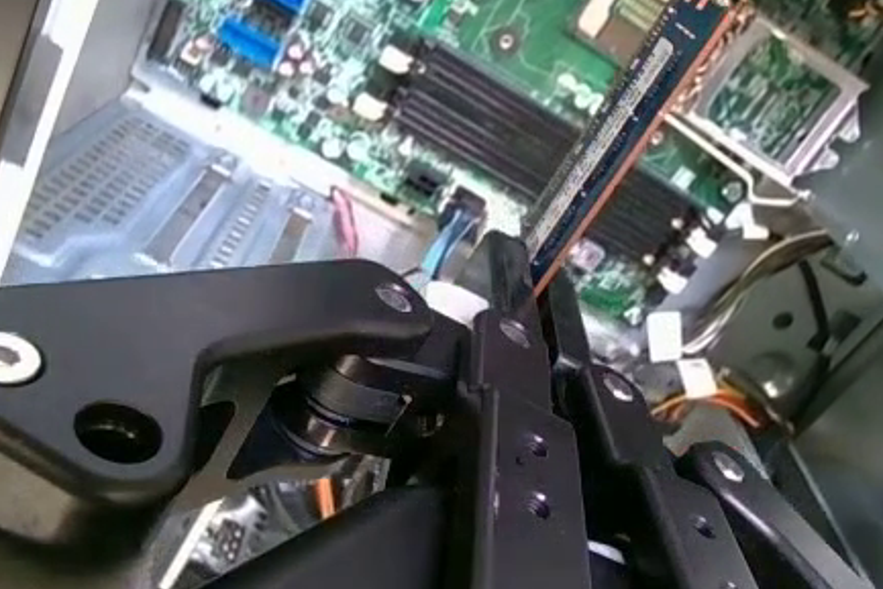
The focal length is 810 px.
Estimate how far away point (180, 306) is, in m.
0.086
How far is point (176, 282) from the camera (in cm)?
8.9
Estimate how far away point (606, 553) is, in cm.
9.3
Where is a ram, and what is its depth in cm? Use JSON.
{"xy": [629, 135], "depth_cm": 13.8}
